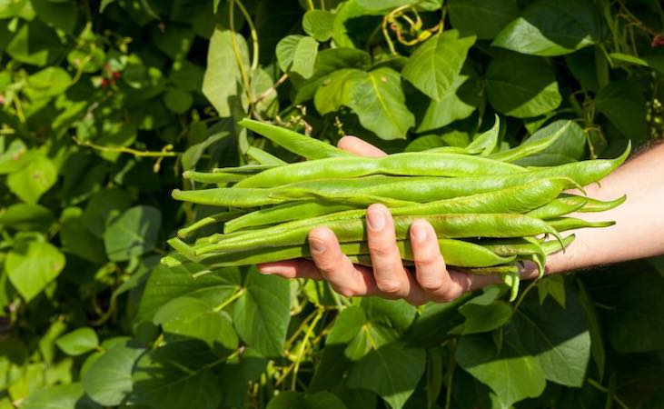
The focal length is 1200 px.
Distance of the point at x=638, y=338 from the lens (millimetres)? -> 957mm
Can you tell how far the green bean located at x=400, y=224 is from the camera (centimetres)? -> 73.9cm
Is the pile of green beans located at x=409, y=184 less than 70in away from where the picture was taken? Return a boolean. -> true
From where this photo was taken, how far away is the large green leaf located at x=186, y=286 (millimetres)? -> 962mm
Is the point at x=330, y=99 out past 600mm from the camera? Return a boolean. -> true
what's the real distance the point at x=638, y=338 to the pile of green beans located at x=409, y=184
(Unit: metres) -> 0.313m
